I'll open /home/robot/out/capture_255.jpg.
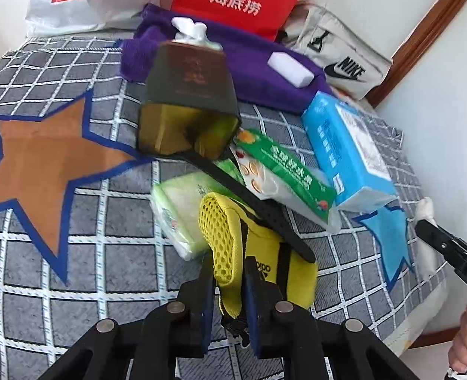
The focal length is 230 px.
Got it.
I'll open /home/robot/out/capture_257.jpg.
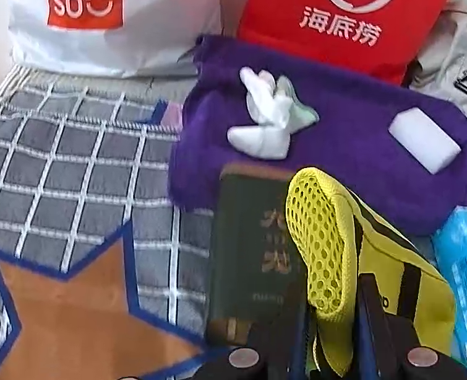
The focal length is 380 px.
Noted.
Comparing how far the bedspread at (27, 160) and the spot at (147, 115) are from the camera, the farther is the spot at (147, 115).
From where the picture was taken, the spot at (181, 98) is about 16.1 inches away.
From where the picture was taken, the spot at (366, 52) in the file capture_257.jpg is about 16.9 inches away.
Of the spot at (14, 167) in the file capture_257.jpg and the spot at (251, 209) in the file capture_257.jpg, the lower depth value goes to the spot at (251, 209) in the file capture_257.jpg.
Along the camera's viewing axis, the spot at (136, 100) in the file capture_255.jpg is 8.7 inches out.
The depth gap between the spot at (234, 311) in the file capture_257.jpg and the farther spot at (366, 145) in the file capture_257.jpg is 7.8 inches.
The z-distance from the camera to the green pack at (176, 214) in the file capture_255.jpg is 5.8 inches.
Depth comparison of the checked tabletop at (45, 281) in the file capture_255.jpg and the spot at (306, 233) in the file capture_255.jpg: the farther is the spot at (306, 233) in the file capture_255.jpg.
